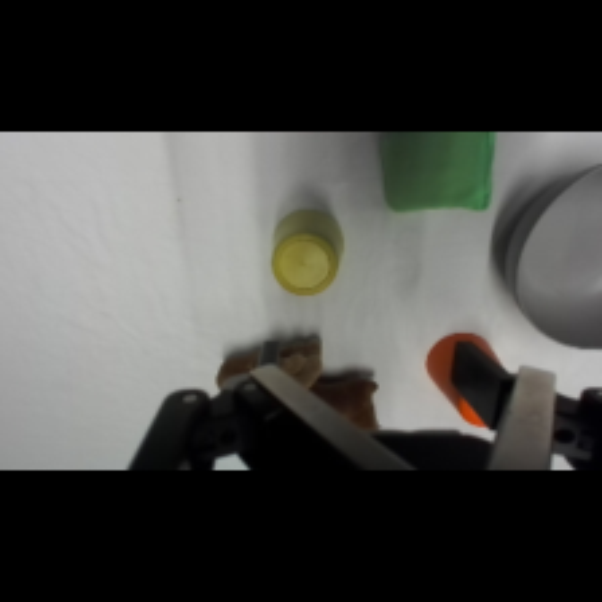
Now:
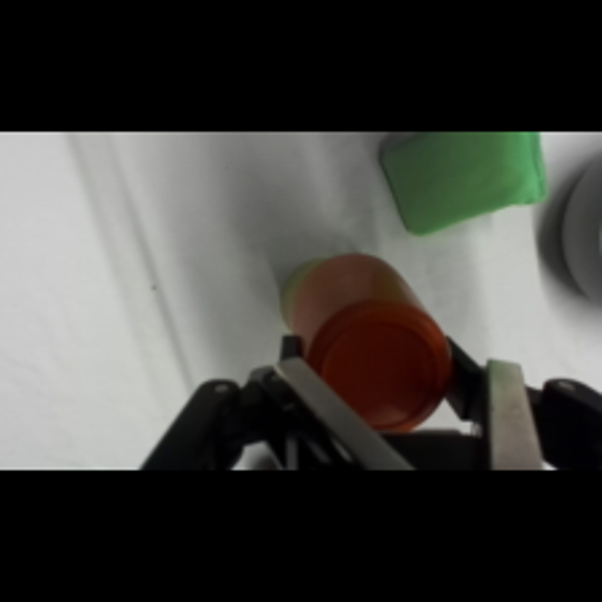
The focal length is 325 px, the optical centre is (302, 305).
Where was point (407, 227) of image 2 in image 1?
[387, 201]
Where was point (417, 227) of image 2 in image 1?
[394, 204]
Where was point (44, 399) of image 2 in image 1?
[91, 265]
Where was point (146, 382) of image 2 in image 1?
[164, 272]
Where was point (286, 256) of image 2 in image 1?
[286, 202]
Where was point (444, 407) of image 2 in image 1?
[379, 347]
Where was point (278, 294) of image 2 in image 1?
[273, 230]
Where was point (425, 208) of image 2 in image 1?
[402, 190]
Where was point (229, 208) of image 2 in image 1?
[249, 151]
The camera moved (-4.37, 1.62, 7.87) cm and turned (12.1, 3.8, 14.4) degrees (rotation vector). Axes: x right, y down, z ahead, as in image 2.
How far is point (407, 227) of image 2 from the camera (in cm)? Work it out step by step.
Same point in image 1: (387, 201)
Lens distortion: small
With the camera's turn undone = (387, 201) rotated by (-12.1, -3.8, -14.4) degrees = (343, 259)
Disparity in x = 343 - 407 = -64 px
Pixels from centre = 343 - 302 = 41 px
Depth = (focal length * move right - pixels from centre * move ahead) / disparity = (325 * (-4.37) - 41 * 7.87) / (-64) = (-1420.25 - 322.67) / (-64) = -1742.92 / (-64) = 27.2 cm
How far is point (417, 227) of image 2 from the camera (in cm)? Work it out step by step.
Same point in image 1: (394, 204)
Lens distortion: small
With the camera's turn undone = (394, 204) rotated by (-12.1, -3.8, -14.4) degrees = (350, 260)
Disparity in x = 350 - 417 = -67 px
Pixels from centre = 350 - 302 = 48 px
Depth = (focal length * move right - pixels from centre * move ahead) / disparity = (325 * (-4.37) - 48 * 7.87) / (-67) = (-1420.25 - 377.76) / (-67) = -1798.01 / (-67) = 26.8 cm
